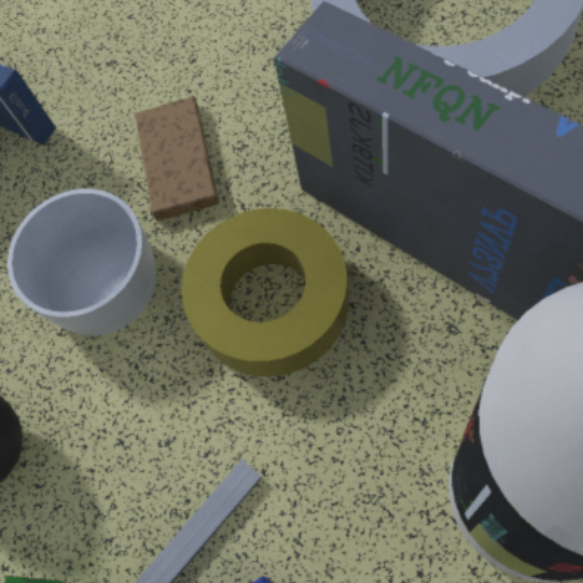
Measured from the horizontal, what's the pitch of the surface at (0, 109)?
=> 90°.
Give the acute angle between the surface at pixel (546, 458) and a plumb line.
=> 27°.
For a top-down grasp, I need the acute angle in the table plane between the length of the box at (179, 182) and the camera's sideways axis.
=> 77°.
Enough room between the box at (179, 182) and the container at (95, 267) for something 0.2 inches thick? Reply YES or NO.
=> YES.
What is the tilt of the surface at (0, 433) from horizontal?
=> 66°.
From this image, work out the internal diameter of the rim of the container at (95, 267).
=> 2.0 inches.
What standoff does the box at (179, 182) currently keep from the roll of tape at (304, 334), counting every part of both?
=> 0.7 inches.
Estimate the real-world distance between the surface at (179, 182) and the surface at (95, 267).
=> 2.0 inches.
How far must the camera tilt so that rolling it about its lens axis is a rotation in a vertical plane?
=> 66°.
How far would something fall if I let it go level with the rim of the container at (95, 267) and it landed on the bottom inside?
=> 1.0 inches.
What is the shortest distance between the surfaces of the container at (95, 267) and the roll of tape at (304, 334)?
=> 0.6 inches.
